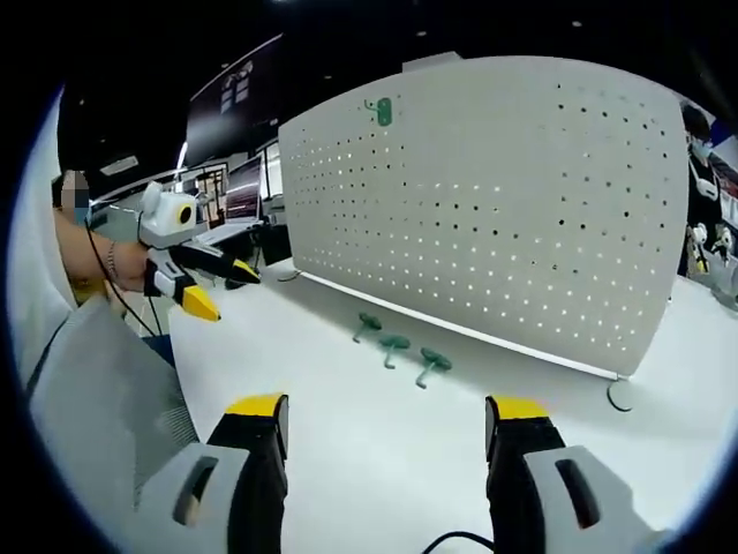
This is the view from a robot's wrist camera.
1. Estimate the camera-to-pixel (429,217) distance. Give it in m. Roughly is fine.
Around 0.31m.
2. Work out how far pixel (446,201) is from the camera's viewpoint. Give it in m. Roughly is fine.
Around 0.29m.
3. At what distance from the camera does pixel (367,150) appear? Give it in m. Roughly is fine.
Around 0.33m.
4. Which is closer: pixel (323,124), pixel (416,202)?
Pixel (416,202).
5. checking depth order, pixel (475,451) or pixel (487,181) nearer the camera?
Pixel (475,451).
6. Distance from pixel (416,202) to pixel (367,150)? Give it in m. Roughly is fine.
Around 0.12m.
